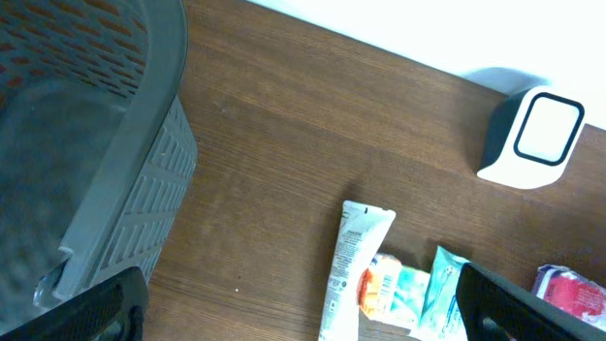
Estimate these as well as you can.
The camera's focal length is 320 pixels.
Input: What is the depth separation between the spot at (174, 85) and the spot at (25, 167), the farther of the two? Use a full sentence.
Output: The extra depth of the spot at (25, 167) over the spot at (174, 85) is 7.8 inches.
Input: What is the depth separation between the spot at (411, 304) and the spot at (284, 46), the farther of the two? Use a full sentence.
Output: The extra depth of the spot at (284, 46) over the spot at (411, 304) is 2.7 inches.
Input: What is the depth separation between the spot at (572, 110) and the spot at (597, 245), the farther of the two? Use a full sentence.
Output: The extra depth of the spot at (597, 245) over the spot at (572, 110) is 2.8 inches.
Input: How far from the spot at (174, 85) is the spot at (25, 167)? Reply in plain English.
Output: Straight-line distance, the spot at (25, 167) to the spot at (174, 85): 13.0 inches.
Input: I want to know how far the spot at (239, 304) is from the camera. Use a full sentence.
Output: The depth at the spot at (239, 304) is 16.0 inches.
